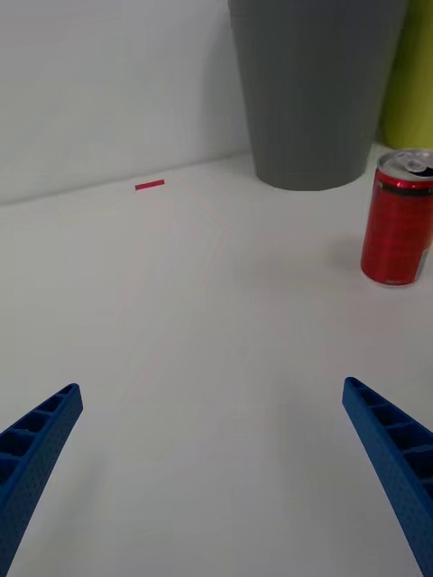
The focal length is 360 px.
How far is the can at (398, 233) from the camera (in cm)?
28.7
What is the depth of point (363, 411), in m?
0.122
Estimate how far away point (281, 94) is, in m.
0.388
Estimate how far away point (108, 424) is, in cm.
23.3
